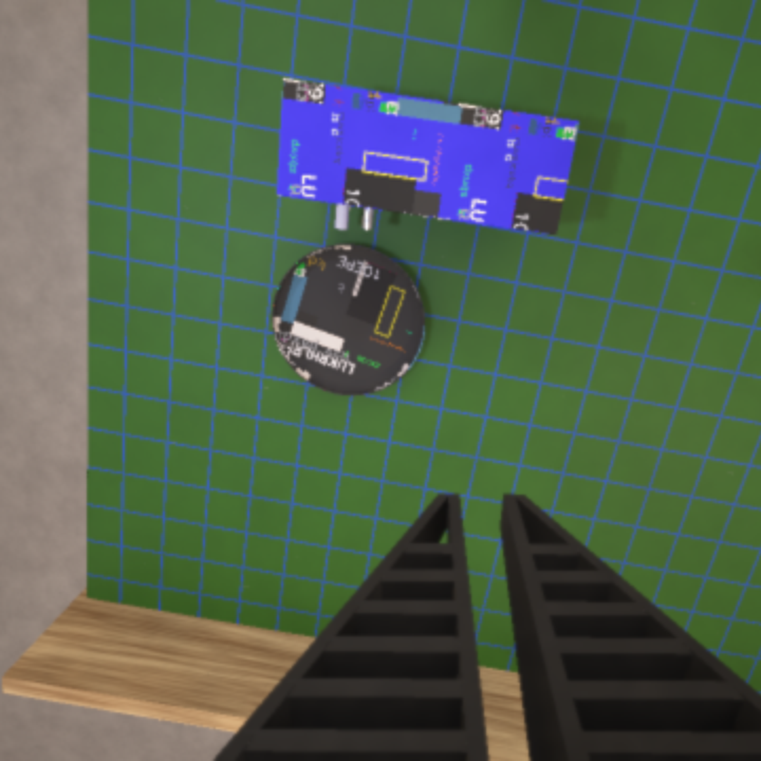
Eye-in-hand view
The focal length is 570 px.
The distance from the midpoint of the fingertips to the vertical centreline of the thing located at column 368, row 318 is 11.6 cm.
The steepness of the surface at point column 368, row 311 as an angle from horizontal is 0 deg.
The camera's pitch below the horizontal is 71 deg.
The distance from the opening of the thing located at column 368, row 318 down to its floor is 1.3 cm.
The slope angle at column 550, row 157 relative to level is 0 deg.
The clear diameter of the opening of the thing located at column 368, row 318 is 14.3 cm.
